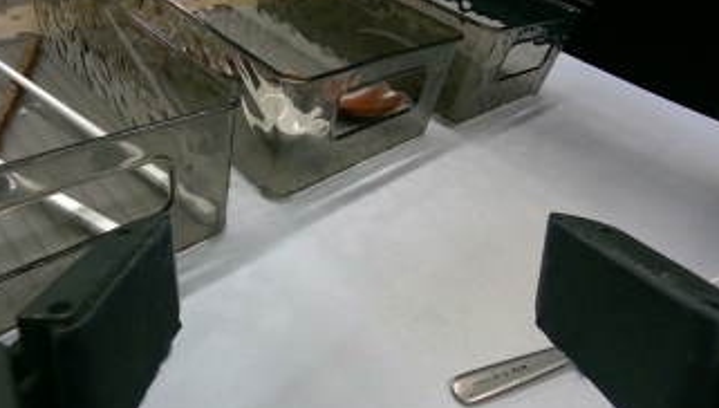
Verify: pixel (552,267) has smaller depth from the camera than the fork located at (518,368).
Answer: Yes
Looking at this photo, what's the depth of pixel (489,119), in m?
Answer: 0.409
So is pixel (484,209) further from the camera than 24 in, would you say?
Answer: No
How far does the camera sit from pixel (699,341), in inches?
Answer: 2.7
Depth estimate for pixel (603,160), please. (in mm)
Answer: 400
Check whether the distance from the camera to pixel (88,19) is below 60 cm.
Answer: Yes
